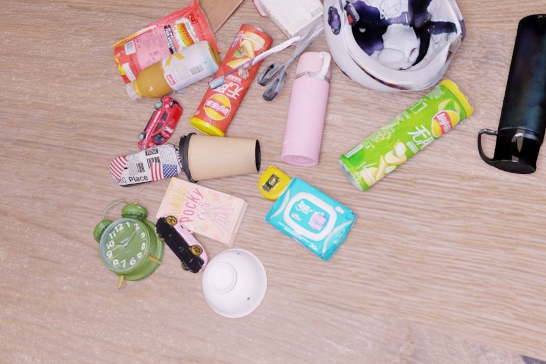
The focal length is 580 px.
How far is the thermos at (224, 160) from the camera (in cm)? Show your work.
Edge pixels: (181, 160), (260, 148)
Actual size across the line of sight ≈ 14.5 cm
Size in pixels = √((260 − 181)² + (160 − 148)²) = 80 px
Distance = focal length × actual size / size in pixels = 580 × 14.5 / 80 = 105.1 cm
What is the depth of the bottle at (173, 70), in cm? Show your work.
Edge pixels: (128, 94), (217, 53)
Actual size across the line of sight ≈ 19.1 cm
Size in pixels = √((217 − 128)² + (94 − 53)²) = 98 px
Distance = focal length × actual size / size in pixels = 580 × 19.1 / 98 = 113.0 cm
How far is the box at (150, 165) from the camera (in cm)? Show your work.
Edge pixels: (111, 174), (180, 157)
Actual size across the line of sight ≈ 13.6 cm
Size in pixels = √((180 − 111)² + (174 − 157)²) = 71 px
Distance = focal length × actual size / size in pixels = 580 × 13.6 / 71 = 111.1 cm
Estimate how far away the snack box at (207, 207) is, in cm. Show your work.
Edge pixels: (164, 195), (240, 223)
Actual size across the line of sight ≈ 14.8 cm
Size in pixels = √((240 − 164)² + (223 − 195)²) = 81 px
Distance = focal length × actual size / size in pixels = 580 × 14.8 / 81 = 106.0 cm
